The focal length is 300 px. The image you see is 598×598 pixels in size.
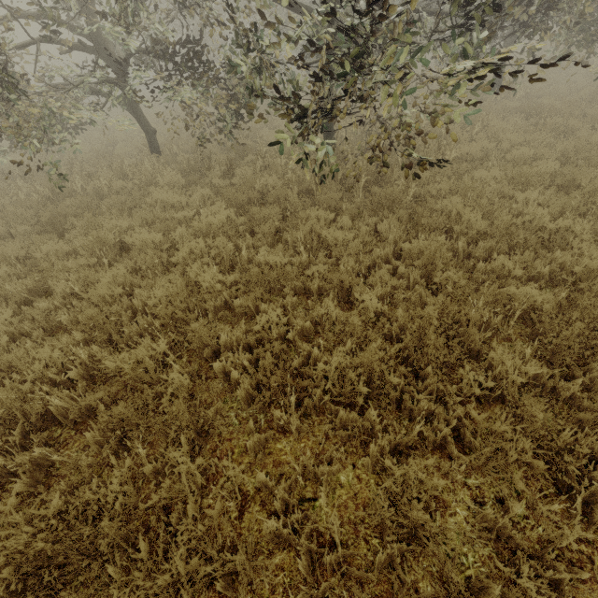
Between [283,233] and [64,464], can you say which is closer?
[64,464]

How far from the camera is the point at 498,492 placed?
2.57m

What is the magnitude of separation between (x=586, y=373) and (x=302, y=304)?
11.3 feet

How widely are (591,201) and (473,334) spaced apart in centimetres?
477

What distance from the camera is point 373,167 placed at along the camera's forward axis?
7.06m

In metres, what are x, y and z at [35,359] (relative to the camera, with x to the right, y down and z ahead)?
(-3.44, 0.79, 3.90)

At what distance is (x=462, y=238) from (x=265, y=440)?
4339mm

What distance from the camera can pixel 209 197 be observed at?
27.1 feet

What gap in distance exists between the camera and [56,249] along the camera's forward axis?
256 inches

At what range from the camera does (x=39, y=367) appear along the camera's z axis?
3.64 m

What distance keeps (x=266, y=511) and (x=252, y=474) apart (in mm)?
346

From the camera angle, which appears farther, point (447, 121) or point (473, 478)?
point (447, 121)

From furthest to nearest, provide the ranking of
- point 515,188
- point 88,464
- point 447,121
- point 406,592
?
point 515,188 → point 447,121 → point 88,464 → point 406,592

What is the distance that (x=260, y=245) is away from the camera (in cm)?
572

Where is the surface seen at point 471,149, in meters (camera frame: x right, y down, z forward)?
(4.50, -3.91, 7.80)

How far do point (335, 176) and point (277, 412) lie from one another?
5999mm

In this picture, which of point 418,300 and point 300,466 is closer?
point 300,466

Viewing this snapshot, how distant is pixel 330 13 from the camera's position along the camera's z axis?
12.8 feet

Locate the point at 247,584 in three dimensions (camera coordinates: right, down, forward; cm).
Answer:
(-39, 213, 223)

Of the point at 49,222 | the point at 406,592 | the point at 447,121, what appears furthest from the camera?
the point at 49,222

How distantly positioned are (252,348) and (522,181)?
6503 mm

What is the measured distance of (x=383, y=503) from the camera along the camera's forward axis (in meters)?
2.22

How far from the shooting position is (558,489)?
255 cm
